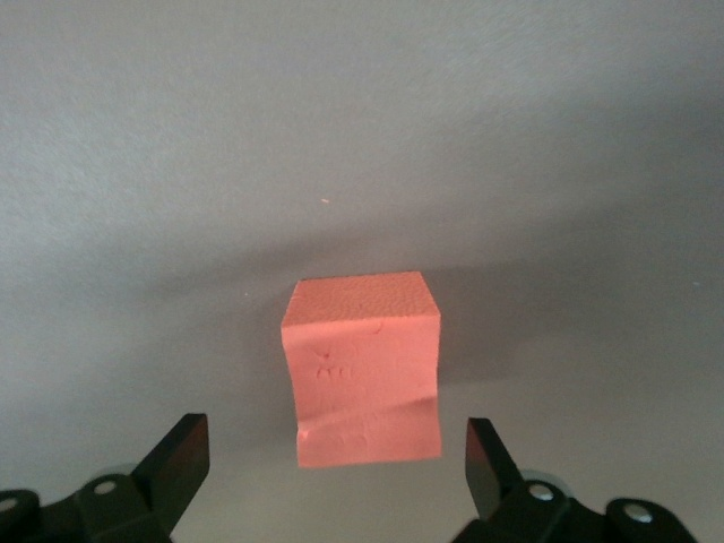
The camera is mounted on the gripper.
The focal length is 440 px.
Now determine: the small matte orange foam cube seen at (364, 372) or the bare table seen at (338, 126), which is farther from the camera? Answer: The bare table
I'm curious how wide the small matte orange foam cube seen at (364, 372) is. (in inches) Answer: 2.2 inches
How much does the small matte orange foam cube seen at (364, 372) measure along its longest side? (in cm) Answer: 8.1 centimetres
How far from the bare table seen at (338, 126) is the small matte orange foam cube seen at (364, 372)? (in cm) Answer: 10.9 centimetres
